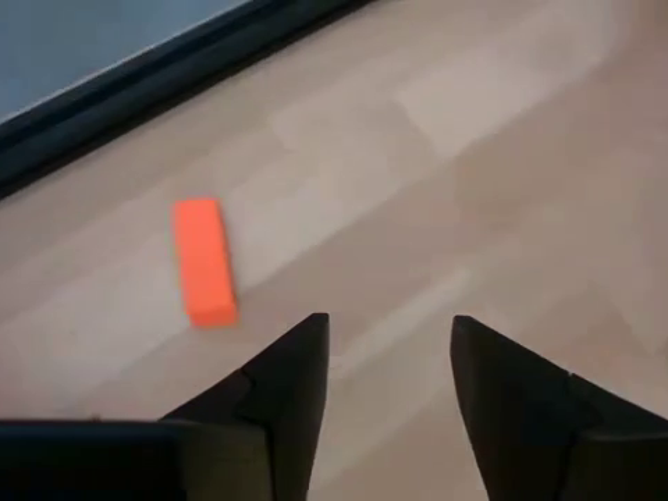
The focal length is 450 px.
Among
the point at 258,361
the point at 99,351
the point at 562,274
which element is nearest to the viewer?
the point at 258,361

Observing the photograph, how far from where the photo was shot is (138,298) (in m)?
0.21

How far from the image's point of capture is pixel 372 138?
23.9 cm

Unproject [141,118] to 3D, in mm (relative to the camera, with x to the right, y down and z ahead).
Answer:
(-97, -66, 228)

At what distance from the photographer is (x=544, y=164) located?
0.24 m

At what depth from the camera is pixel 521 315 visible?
22.4 cm

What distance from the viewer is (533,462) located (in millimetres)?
66

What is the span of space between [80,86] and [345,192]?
13.8 cm

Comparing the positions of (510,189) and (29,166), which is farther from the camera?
(510,189)

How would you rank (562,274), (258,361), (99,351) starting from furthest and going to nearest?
(562,274) > (99,351) > (258,361)

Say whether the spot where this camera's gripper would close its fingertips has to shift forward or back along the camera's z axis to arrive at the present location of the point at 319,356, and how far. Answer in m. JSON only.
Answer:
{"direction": "back", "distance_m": 0.023}

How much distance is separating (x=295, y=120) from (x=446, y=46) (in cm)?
9.9

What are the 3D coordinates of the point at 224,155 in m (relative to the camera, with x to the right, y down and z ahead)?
(-0.055, -0.048, 0.231)

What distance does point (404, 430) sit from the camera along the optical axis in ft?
0.68

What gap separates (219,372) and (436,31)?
21.9 cm

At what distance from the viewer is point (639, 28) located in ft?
0.89

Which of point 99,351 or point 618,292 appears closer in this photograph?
point 99,351

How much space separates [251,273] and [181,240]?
0.117 ft

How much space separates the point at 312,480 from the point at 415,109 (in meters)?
0.19

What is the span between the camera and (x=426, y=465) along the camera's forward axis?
204mm

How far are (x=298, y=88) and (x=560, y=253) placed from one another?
164 mm

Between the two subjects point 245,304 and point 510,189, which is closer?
point 245,304

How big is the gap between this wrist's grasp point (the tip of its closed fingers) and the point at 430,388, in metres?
0.12

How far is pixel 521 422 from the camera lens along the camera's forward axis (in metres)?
0.07

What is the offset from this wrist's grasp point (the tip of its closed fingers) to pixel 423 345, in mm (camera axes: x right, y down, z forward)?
(30, 26, 108)

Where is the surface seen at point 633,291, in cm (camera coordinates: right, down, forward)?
(15.9, 2.2, 23.1)

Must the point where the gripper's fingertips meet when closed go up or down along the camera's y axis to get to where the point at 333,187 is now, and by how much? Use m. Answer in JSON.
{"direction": "up", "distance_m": 0.053}
